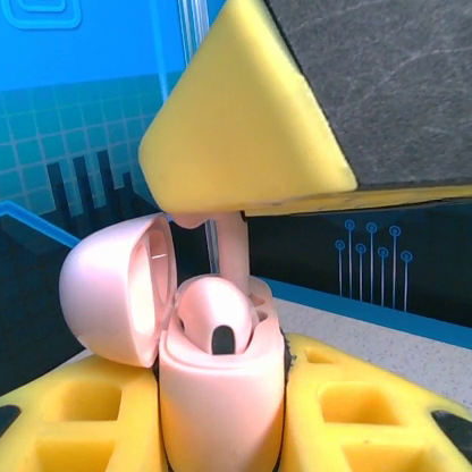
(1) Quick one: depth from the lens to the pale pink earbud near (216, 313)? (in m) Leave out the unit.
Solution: 0.068
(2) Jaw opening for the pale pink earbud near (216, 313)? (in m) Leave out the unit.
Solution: 0.013
